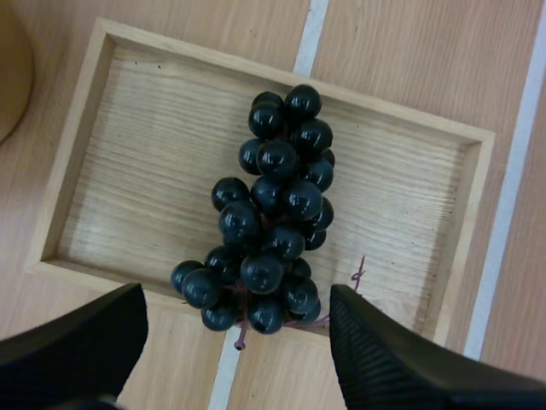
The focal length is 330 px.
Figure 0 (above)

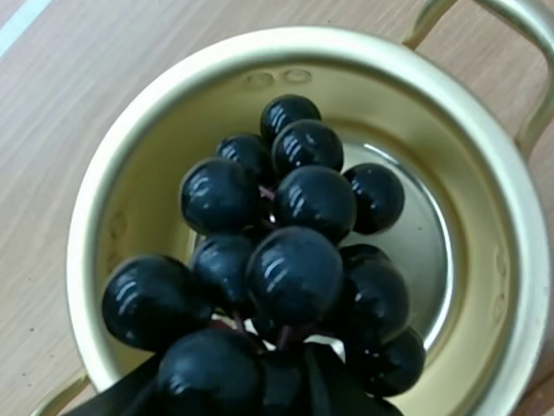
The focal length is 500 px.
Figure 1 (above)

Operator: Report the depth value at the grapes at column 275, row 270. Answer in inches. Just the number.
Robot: 3.8
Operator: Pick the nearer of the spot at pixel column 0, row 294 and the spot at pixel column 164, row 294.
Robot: spot at pixel column 164, row 294
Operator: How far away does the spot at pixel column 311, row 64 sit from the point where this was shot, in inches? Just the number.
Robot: 6.7
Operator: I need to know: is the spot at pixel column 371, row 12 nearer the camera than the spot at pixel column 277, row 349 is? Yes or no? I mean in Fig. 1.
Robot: no
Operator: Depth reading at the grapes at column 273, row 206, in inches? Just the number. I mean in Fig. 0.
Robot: 6.9
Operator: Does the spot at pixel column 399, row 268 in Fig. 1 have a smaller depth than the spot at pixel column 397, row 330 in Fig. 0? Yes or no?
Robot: no
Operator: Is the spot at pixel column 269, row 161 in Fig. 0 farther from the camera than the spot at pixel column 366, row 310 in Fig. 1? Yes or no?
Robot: yes
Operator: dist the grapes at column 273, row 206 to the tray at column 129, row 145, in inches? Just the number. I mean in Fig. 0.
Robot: 4.4
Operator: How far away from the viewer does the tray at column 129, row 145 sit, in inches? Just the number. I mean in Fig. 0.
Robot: 8.5
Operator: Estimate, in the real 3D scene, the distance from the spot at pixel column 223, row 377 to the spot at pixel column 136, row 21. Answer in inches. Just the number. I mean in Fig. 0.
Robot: 9.9
